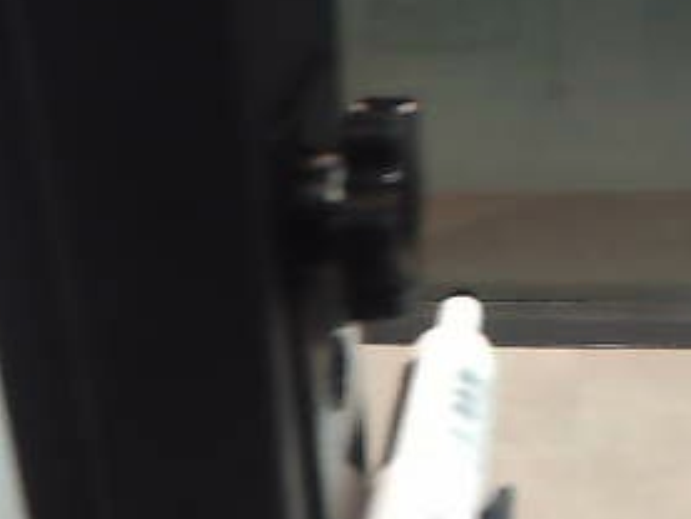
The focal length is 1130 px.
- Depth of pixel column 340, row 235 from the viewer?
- Somewhere near 0.4 feet.
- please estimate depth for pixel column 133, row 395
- Its depth is about 0.4 feet.
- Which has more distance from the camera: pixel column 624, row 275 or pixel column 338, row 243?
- That would be pixel column 624, row 275.
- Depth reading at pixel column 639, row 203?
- About 6.0 feet.
